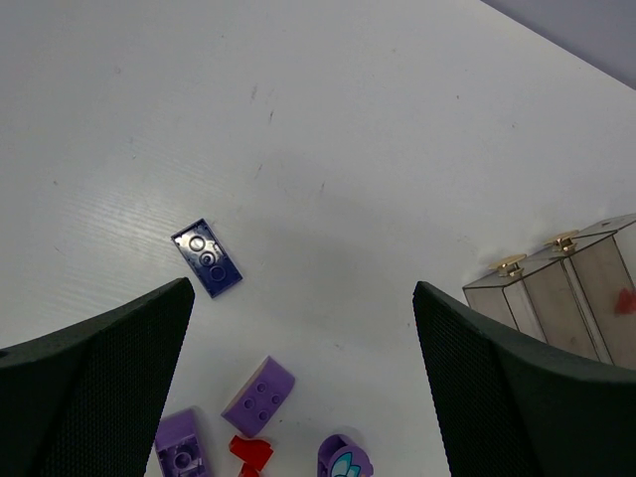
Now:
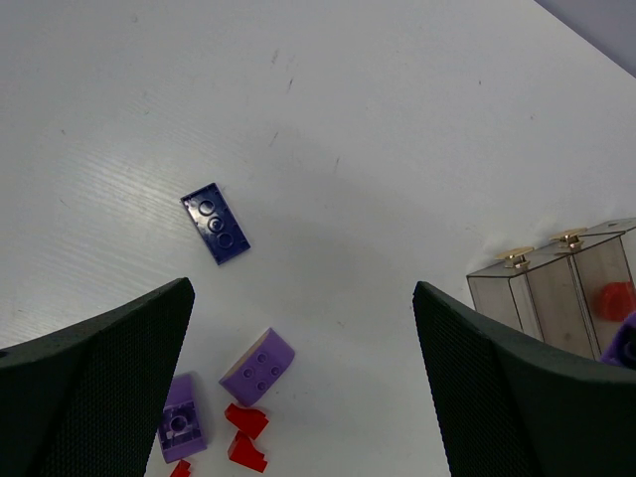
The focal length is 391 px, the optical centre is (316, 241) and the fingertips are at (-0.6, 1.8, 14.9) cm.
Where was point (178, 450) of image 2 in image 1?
out of view
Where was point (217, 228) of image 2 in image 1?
[208, 262]
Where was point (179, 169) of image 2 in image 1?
[168, 208]
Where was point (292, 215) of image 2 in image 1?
[282, 242]
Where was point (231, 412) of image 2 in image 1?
[234, 445]
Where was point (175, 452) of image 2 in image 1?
out of view
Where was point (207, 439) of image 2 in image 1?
[212, 475]
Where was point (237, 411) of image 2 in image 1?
[241, 443]
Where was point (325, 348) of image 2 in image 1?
[325, 371]
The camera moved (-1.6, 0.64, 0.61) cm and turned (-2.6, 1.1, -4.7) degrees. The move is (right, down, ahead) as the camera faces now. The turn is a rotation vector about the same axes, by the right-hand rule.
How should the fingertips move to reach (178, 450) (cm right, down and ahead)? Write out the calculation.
Match in image 1: out of view, so can't triangulate
Depth ≈ 29.6 cm
Right of the camera ≈ -10.6 cm
Down from the camera ≈ 16.1 cm
From the fingertips = (right, down, depth) - fingertips = (-10.6, 16.1, 29.6) - (-0.6, 1.8, 14.9) = (-10.0, 14.3, 14.7) cm
Between the fingers? no
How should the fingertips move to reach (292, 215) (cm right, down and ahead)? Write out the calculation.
Match in image 1: (282, 242)
Lens distortion: small
Without the rotation = (282, 242) rotated by (2.6, -1.1, 4.7) degrees = (275, 221)
Shift in x = 275 - 292 = -17 px
Pixels from centre = 275 - 316 = -41 px
Depth = (focal length × move right - pixels from centre × move ahead) / shift = (391 × (-1.6) - (-41) × 0.61) / (-17) = (-625.6 - (-25.01)) / (-17) = -600.59 / (-17) = 35.3 cm
Right of the camera = (x - centre x) × depth / focal length = (292 - 316) × 35.3 / 391 = -2.2 cm
Down from the camera = (y - centre y) × depth / focal length = (215 - 241) × 35.3 / 391 = -2.3 cm
From the fingertips = (right, down, depth) - fingertips = (-2.2, -2.3, 35.3) - (-0.6, 1.8, 14.9) = (-1.6, -4.1, 20.4) cm
Between the fingers? no
